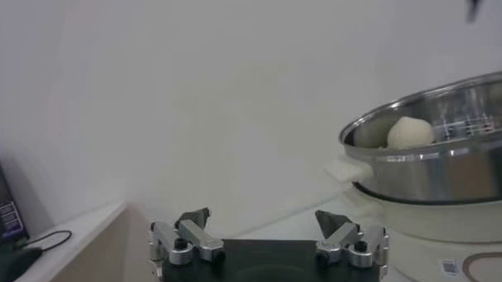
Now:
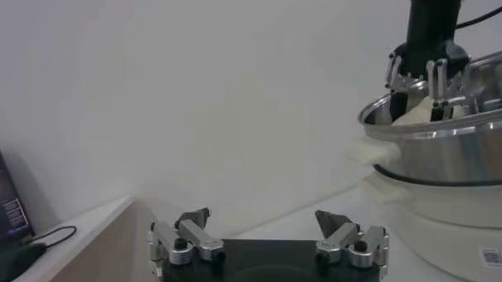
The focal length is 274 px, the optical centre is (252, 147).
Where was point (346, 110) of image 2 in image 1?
[333, 124]
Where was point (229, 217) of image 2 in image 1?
[219, 224]
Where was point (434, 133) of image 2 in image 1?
[404, 156]
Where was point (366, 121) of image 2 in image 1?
[345, 141]
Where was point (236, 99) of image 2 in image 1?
[229, 111]
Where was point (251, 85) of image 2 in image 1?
[243, 99]
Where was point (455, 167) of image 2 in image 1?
[421, 188]
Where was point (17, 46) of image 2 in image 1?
[18, 54]
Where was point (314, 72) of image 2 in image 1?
[303, 88]
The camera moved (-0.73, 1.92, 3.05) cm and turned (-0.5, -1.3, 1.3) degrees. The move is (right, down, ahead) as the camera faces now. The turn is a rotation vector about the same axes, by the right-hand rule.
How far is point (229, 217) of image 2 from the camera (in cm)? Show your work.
Same point in image 1: (219, 224)
Lens distortion: small
With the camera's turn undone = (219, 224) rotated by (0.5, 1.3, -1.3) degrees = (227, 222)
Parallax in y = 222 - 217 = 5 px, too small to triangulate
Depth by eye ~ 69.4 cm
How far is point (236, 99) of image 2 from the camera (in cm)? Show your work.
Same point in image 1: (229, 111)
Lens distortion: small
With the camera's turn undone = (229, 111) rotated by (0.5, 1.3, -1.3) degrees = (234, 109)
Parallax in y = 109 - 99 = 10 px
Pixels from centre = 109 - 147 = -38 px
Depth = (focal length * move down - pixels from centre * move ahead) / parallax = (274 * 1.92 - (-38) * 3.05) / 10 = (526.08 - (-115.9)) / 10 = 641.98 / 10 = 64.2 cm
